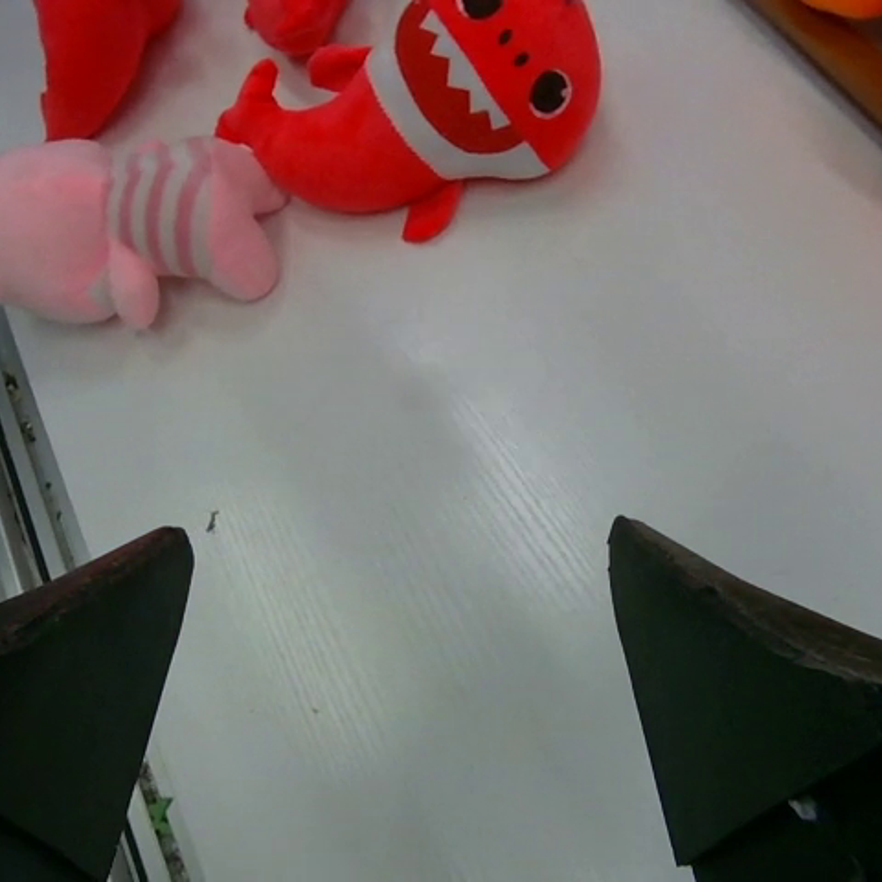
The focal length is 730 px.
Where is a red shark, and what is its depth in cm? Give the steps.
Pixel: (482, 90)
Edge pixels: (274, 179), (597, 47)
Span in the image = sqrt((597 - 274)^2 + (179 - 47)^2) = 349 px
Actual span ≈ 19.3 cm
Depth = focal length * actual span / span in the image = 730 * 19.3 / 349 = 40.4 cm
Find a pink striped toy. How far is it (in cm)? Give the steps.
Pixel: (74, 225)
Edge pixels: (112, 154), (115, 314)
Span in the image = sqrt((115 - 112)^2 + (314 - 154)^2) = 160 px
Actual span ≈ 9.2 cm
Depth = focal length * actual span / span in the image = 730 * 9.2 / 160 = 42.0 cm
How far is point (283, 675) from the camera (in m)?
0.349
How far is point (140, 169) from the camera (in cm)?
39.7
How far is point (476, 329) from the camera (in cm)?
39.6
